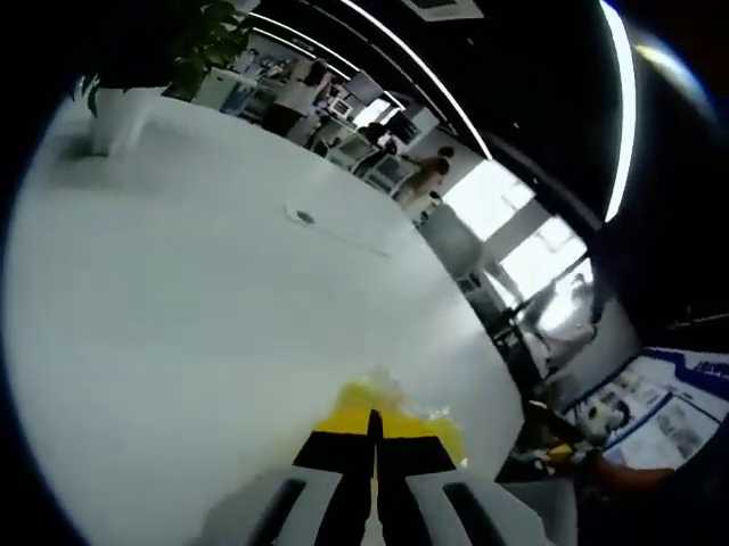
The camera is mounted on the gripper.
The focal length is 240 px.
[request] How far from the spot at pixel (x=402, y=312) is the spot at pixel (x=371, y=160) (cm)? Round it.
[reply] 299 cm.
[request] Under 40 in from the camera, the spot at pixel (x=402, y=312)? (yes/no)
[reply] Yes.
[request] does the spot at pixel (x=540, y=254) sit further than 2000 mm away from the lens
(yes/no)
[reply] Yes.
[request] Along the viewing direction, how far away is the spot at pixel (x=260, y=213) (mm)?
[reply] 344 mm.
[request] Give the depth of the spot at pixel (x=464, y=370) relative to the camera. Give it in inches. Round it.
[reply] 20 in.
